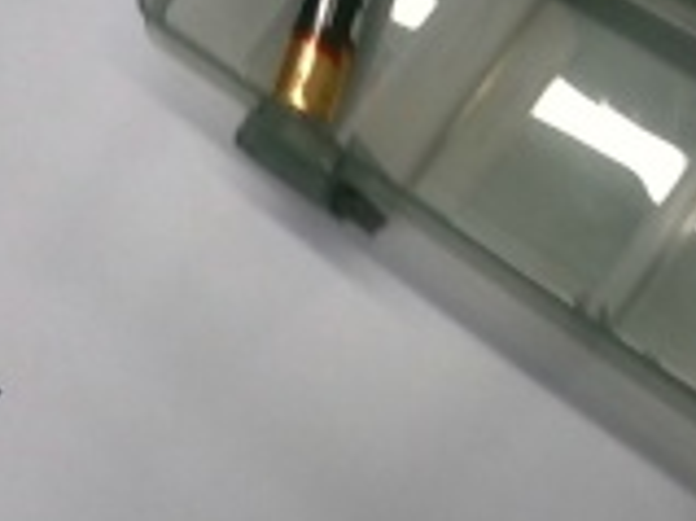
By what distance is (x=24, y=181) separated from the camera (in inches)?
8.53

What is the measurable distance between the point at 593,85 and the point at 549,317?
4.7 cm

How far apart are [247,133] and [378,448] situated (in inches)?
2.59

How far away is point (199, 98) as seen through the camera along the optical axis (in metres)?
0.209

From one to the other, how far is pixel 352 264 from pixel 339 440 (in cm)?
3.5

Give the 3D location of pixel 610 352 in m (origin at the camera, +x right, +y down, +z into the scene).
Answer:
(0.046, 0.016, 0.167)

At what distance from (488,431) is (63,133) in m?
0.115

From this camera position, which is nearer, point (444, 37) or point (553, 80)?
point (444, 37)

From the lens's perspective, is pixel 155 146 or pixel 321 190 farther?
pixel 155 146

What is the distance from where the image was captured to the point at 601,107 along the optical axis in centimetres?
18.5

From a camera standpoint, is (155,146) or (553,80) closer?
(553,80)

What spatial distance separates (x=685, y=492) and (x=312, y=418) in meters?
0.071

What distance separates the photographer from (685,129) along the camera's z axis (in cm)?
18.0

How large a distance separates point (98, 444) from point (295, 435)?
4.3 centimetres

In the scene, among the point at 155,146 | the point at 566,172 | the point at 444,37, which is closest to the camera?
the point at 444,37

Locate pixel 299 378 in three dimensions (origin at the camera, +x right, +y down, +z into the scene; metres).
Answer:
(-0.010, 0.024, 0.192)

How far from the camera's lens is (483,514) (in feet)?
0.589

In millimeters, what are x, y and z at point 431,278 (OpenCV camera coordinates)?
(17, 3, 188)

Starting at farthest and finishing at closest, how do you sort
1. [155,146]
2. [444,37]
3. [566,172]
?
[155,146] > [566,172] > [444,37]

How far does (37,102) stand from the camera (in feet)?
0.720

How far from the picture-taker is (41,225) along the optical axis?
21.3 cm

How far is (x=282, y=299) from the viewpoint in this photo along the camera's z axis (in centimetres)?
19.6

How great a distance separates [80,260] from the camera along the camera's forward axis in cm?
21.0
